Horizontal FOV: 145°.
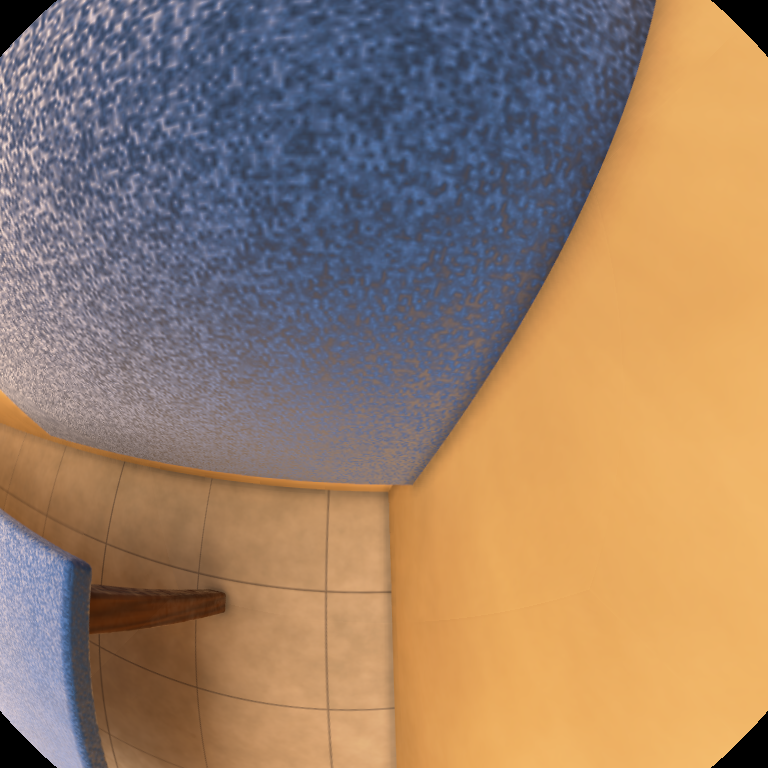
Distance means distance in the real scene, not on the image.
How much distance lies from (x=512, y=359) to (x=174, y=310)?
32.9 centimetres

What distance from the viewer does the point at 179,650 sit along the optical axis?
20.97 inches

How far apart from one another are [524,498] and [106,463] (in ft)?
4.566

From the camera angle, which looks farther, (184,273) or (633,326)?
(184,273)

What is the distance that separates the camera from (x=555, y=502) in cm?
19.2

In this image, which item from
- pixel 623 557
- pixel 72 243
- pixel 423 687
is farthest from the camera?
pixel 423 687

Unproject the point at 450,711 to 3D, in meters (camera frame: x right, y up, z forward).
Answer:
(0.098, -0.483, 0.251)

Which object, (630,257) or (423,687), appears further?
(423,687)

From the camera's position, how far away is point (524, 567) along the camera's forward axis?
0.694ft

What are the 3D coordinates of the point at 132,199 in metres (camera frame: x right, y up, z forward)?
(-0.186, 0.137, 0.140)

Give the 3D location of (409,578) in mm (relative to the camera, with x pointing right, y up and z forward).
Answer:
(58, -444, 595)

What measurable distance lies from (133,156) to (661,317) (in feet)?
1.115

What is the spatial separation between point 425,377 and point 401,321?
88 mm

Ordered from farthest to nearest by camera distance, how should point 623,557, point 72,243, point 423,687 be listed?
point 423,687
point 72,243
point 623,557

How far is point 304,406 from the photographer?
37.3 centimetres

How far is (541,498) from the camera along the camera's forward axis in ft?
0.689

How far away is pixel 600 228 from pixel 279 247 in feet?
0.744

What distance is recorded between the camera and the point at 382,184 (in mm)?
163

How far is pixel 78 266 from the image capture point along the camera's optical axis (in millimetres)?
169

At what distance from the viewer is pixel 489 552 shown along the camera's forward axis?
278 millimetres

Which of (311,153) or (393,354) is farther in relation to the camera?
(393,354)

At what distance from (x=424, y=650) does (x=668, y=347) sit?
611 millimetres

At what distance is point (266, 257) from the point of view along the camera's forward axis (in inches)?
7.97
